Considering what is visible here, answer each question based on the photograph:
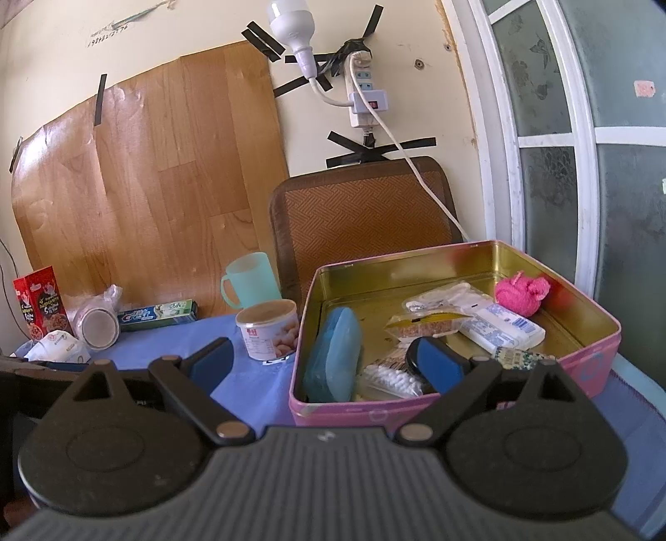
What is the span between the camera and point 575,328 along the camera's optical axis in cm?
26.3

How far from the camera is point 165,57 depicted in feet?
1.640

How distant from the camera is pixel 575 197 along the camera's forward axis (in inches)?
15.42

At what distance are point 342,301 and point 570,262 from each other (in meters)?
0.432

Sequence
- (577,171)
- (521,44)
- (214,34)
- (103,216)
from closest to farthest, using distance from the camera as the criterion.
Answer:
(577,171), (521,44), (214,34), (103,216)

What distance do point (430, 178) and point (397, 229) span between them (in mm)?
131

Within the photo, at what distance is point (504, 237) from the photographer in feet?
2.053

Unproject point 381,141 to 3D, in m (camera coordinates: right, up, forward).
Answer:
(0.118, 0.255, 0.590)

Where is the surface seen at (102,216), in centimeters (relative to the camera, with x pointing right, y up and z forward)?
(-51.5, 11.6, 58.1)

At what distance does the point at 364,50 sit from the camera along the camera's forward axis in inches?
19.45

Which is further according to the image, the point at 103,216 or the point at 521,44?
the point at 103,216

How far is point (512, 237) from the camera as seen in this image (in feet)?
2.016

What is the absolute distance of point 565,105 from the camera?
0.347 metres

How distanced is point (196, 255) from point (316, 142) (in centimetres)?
34.4

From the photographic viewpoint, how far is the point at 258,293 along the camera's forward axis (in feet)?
1.810

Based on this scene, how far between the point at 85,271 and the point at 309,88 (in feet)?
2.247

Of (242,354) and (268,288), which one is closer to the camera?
(242,354)

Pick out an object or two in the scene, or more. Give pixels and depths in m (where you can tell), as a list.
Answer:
- blue sponge (333,353): 0.289 m
- pink cloth (520,294): 0.331 m
- pink tin (599,358)
